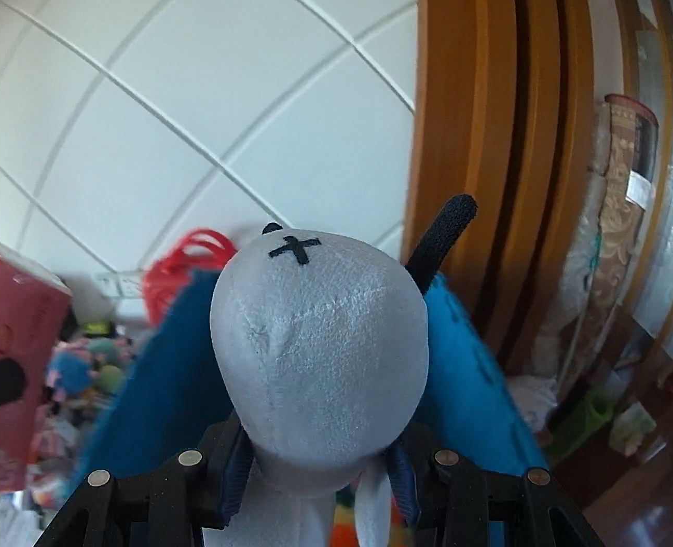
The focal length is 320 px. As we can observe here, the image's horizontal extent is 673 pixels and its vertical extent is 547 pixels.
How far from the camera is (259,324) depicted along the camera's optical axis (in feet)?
0.232

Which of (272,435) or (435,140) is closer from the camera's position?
(272,435)

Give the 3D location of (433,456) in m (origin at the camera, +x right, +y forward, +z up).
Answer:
(0.027, 0.074, -0.049)

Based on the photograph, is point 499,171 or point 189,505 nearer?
point 189,505

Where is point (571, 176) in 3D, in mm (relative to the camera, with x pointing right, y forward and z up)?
(616, 645, 274)

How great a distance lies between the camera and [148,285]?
2.083ft

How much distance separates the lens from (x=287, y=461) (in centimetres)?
7.8

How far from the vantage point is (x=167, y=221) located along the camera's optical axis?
724 millimetres

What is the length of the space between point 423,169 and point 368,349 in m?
0.659

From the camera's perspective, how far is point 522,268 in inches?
29.97

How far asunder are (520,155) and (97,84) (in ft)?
3.433

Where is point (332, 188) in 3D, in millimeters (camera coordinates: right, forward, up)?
(-9, 760, 207)

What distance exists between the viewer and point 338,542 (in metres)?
0.239

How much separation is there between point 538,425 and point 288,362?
103.2 cm

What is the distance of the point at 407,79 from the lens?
658 mm

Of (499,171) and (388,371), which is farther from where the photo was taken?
(499,171)

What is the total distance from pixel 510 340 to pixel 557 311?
19.0 centimetres

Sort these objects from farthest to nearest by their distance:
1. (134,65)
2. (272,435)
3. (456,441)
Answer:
1. (134,65)
2. (456,441)
3. (272,435)

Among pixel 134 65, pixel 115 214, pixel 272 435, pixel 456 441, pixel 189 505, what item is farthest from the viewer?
pixel 115 214

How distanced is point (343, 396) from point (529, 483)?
56 mm

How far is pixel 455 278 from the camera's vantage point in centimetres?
74.9

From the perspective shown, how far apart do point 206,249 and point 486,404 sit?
64.6 centimetres

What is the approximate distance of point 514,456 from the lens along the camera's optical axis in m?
0.228
